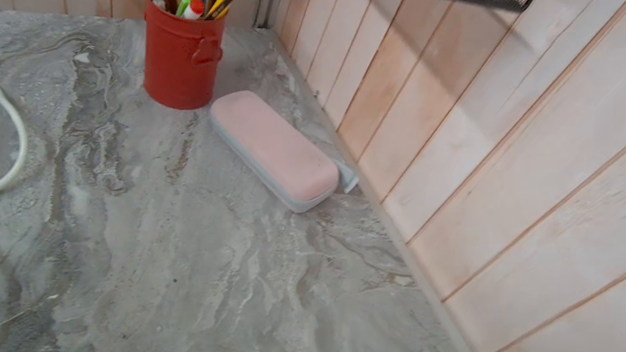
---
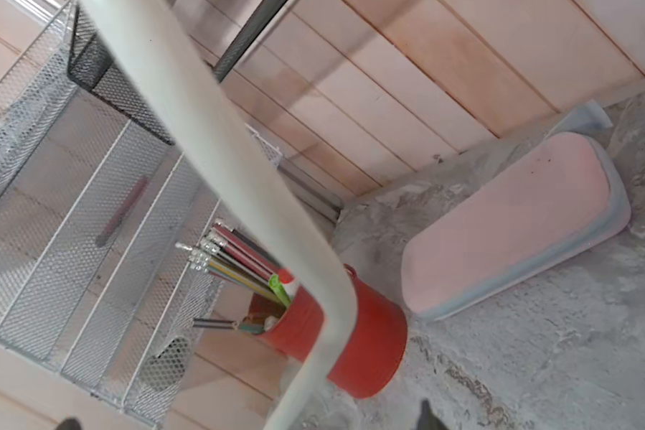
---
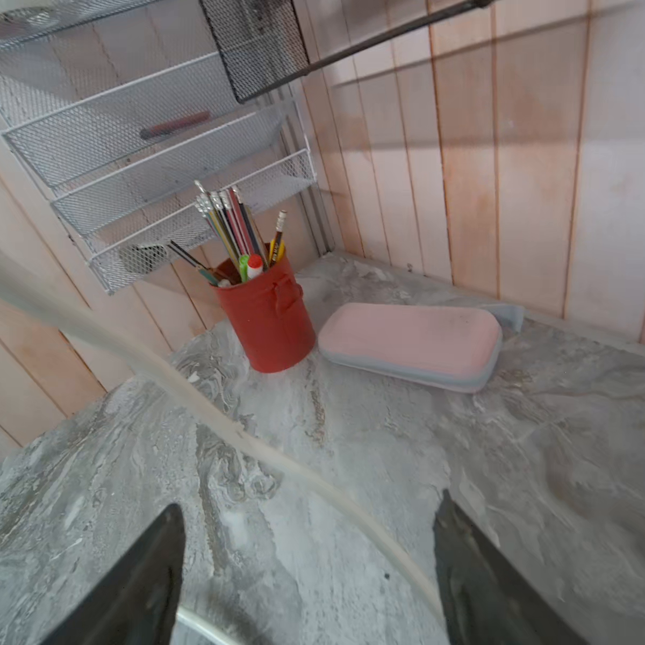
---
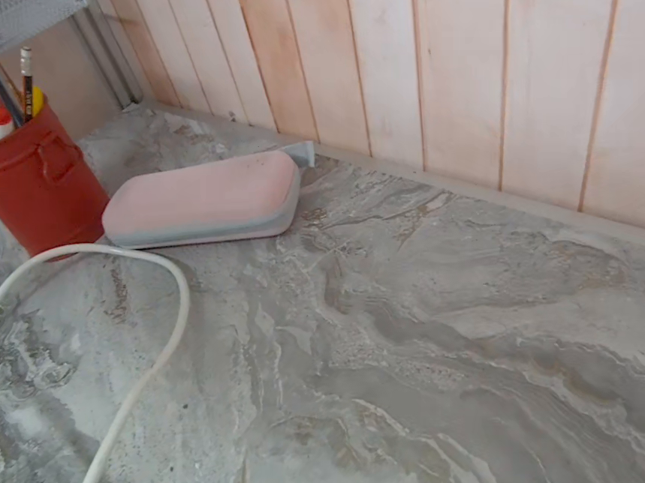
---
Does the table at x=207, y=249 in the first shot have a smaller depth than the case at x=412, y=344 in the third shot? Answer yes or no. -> No.
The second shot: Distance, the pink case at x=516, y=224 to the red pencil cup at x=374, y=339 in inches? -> 6.0
